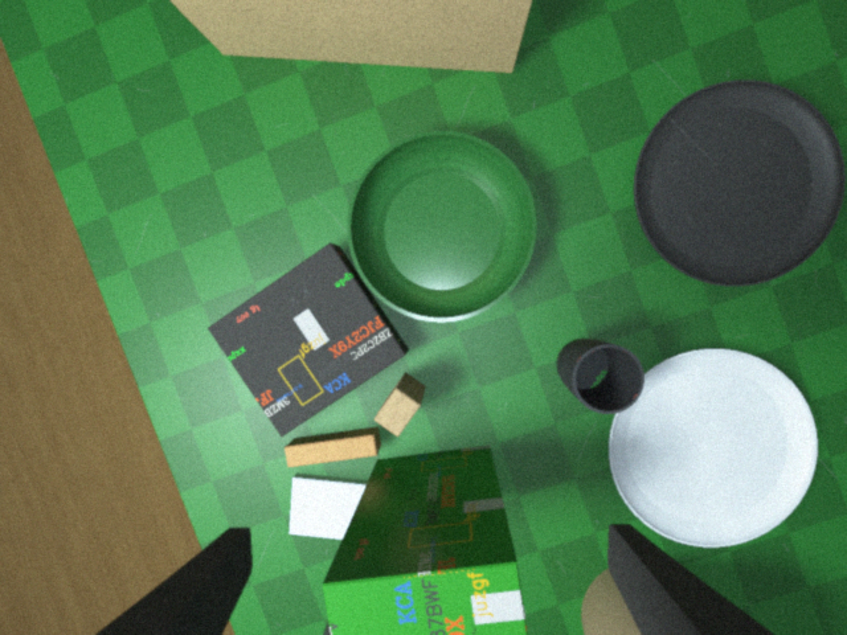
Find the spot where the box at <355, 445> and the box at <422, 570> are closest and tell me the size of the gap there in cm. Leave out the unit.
1.0

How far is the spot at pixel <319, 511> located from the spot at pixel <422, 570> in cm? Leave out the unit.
17.1

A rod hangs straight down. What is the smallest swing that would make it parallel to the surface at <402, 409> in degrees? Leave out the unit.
90

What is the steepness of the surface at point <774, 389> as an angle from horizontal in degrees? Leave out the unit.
21

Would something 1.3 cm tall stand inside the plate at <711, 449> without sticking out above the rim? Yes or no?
No

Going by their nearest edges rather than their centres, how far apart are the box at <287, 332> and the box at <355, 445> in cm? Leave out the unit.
0.9

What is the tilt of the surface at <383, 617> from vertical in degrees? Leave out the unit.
90

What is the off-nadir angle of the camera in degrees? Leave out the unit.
5

